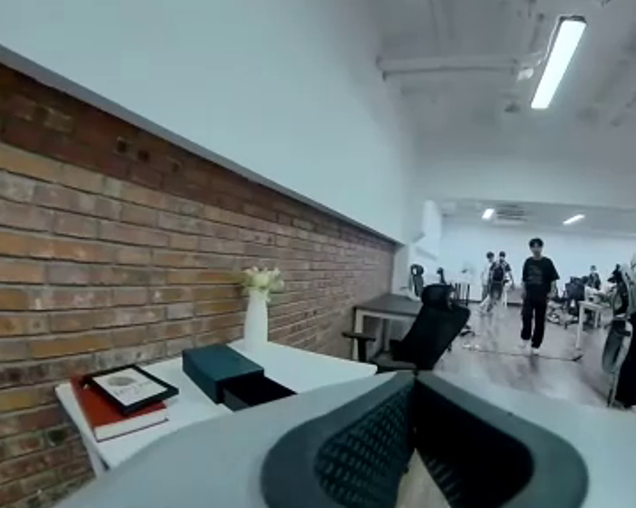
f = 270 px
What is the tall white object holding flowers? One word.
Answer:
Vase
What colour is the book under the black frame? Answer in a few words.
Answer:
Red with white
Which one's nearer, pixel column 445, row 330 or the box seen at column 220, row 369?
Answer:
the box seen at column 220, row 369
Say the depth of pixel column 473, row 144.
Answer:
2.92 m
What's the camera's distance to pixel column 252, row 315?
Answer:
1.10 m
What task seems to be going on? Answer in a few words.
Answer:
Unclear, perhaps handling tabletop items
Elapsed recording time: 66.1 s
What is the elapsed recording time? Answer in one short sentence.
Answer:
The elapsed recording time is 66.1 s.
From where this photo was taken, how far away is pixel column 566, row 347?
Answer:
2.80 m
